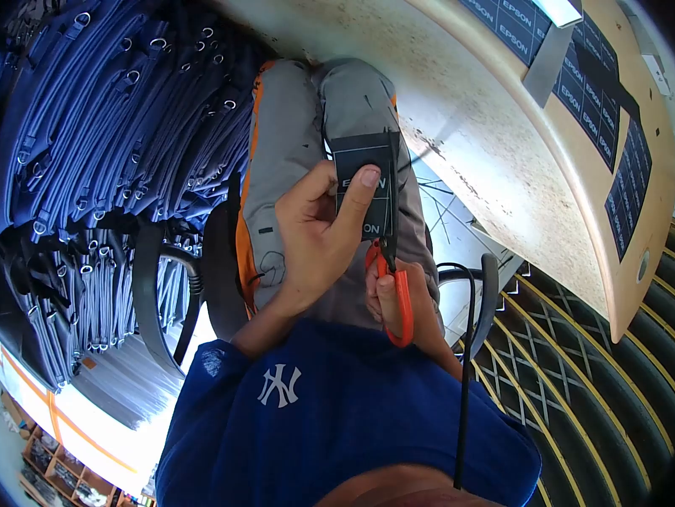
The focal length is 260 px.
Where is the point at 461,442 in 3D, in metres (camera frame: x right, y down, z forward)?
(0.087, 0.129, 0.128)

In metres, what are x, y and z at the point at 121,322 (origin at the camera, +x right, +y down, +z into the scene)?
(-0.594, 0.190, 0.511)

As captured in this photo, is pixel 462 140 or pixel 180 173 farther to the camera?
pixel 180 173

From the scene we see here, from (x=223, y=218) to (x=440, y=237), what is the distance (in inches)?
31.30

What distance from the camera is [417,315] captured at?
249 millimetres

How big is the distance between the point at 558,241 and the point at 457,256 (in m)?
0.653

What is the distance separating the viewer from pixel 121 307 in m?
0.489

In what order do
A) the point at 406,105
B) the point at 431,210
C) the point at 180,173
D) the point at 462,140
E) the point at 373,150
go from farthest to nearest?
the point at 431,210
the point at 180,173
the point at 406,105
the point at 462,140
the point at 373,150

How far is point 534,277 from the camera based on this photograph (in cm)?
98.9

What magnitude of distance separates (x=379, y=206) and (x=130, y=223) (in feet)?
1.901

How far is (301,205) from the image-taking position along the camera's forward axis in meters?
0.178

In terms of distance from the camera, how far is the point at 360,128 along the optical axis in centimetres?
34.1

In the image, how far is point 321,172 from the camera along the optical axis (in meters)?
0.172

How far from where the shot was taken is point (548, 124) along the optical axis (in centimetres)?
14.1

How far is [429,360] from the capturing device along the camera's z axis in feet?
0.965

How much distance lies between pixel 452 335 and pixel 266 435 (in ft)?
3.855

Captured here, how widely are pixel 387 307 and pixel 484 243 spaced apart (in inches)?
37.16

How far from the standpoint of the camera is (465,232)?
0.961m

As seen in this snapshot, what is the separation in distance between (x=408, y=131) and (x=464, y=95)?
1.077 ft

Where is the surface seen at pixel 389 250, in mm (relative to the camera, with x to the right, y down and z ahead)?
(45, -3, 219)

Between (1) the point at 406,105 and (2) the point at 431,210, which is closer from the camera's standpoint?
(1) the point at 406,105

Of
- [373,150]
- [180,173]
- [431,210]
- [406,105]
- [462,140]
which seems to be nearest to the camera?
[373,150]
